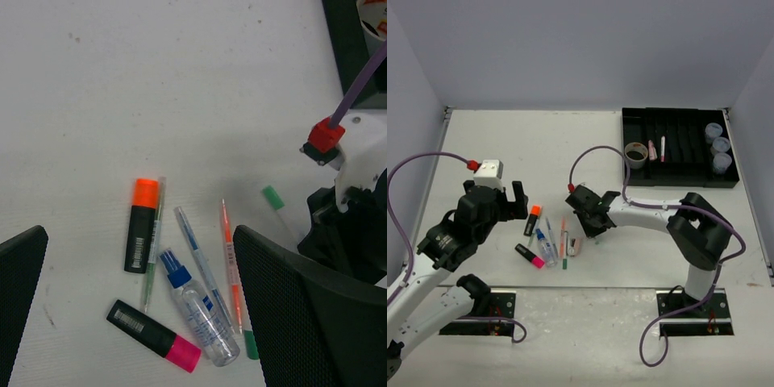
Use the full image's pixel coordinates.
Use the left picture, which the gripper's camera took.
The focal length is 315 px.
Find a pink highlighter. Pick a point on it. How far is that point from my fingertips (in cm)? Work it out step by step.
Where the fingertips would meet: at (135, 247), depth ≈ 14.8 cm
Pink highlighter: at (153, 334), depth ≈ 31.7 cm
Ahead = object depth - fingertip depth = 31.7 - 14.8 = 16.9 cm
Right of the fingertips ≈ 0.7 cm
Down from the fingertips ≈ 11.6 cm
Straight-line distance = √(ahead² + right² + down²) = √(16.9² + 0.7² + 11.6²) = 20.5 cm
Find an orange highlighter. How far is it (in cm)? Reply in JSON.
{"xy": [144, 226], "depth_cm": 34.1}
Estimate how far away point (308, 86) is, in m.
0.432
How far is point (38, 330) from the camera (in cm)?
31.9
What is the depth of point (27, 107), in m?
0.369
